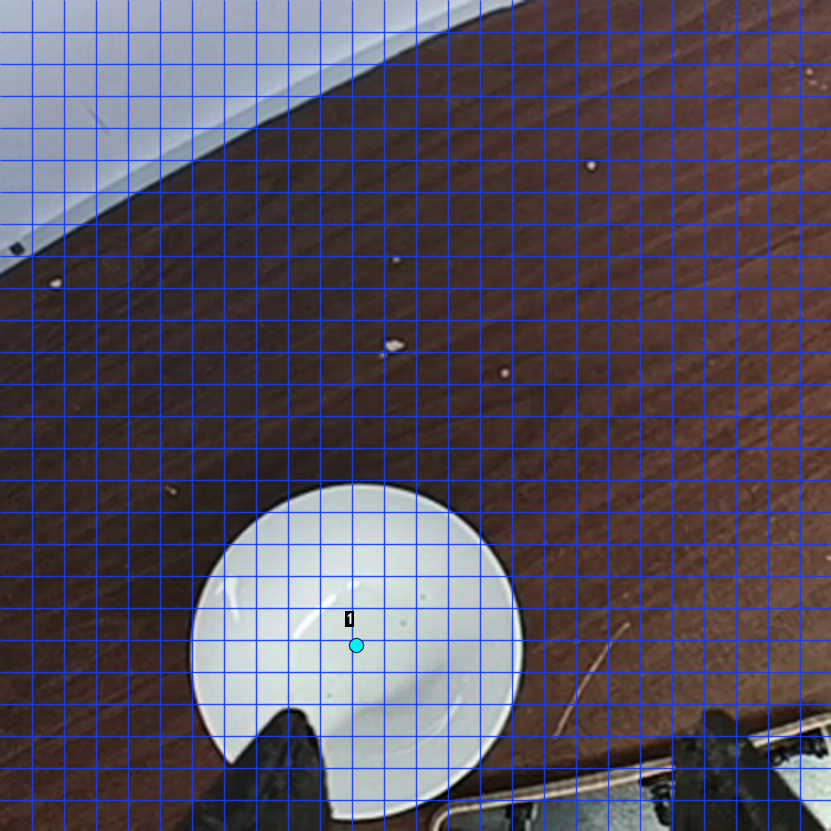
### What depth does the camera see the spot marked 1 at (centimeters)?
Approx. 31.5cm

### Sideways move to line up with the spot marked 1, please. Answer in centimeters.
Left by 5.7cm

